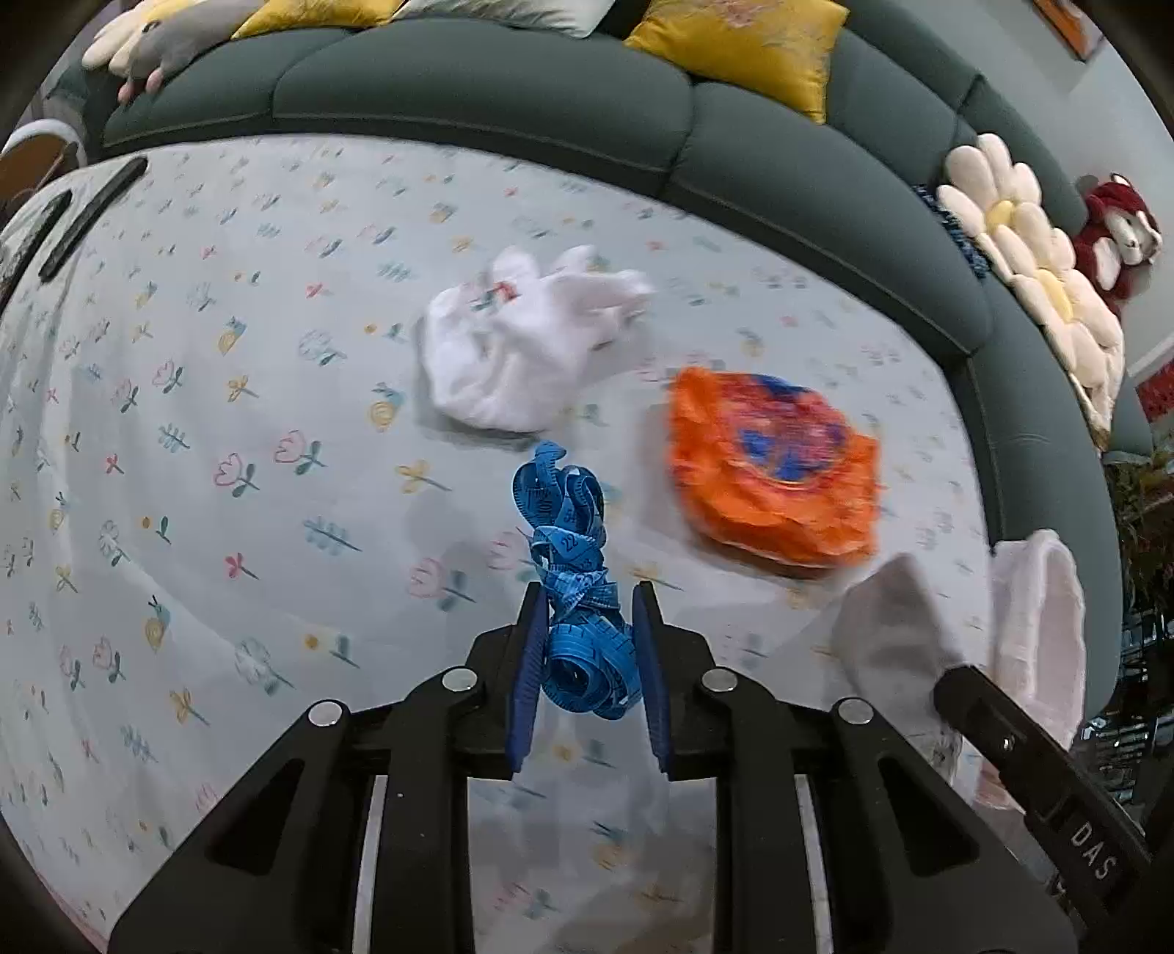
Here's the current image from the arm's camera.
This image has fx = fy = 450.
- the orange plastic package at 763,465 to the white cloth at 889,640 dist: 9.7 centimeters
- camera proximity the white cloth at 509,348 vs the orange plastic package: the white cloth
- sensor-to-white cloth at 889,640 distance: 13.6 centimeters
